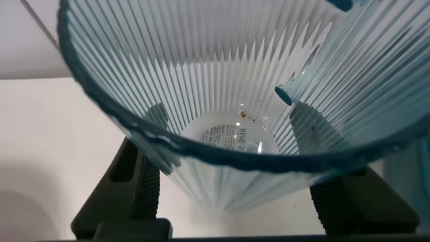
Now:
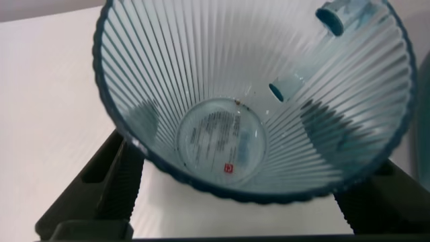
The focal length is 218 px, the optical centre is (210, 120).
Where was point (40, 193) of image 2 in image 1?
hidden
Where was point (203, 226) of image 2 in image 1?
[247, 215]
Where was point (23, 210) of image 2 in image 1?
hidden
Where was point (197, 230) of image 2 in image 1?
[243, 217]
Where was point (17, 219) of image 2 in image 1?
hidden
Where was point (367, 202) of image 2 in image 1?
on the gripper
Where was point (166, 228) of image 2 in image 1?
[223, 214]
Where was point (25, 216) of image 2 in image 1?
hidden
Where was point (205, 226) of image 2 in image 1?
[248, 215]
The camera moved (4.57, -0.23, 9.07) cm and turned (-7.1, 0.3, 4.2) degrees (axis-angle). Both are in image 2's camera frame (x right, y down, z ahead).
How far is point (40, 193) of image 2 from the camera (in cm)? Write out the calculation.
Same point in image 1: hidden, so can't triangulate
Depth by eye ~ 14.2 cm
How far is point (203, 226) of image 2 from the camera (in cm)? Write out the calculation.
Same point in image 1: (247, 215)
Lens distortion: small
With the camera's turn undone = (247, 215) rotated by (7.1, -0.3, -4.2) degrees = (250, 182)
Parallax in x = 250 - 203 = 47 px
Pixels from centre = 250 - 210 = 40 px
Depth = (focal length * move right - pixels from centre * move ahead) / parallax = (218 * 4.57 - 40 * 9.07) / 47 = (996.26 - 362.8) / 47 = 633.46 / 47 = 13.5 cm
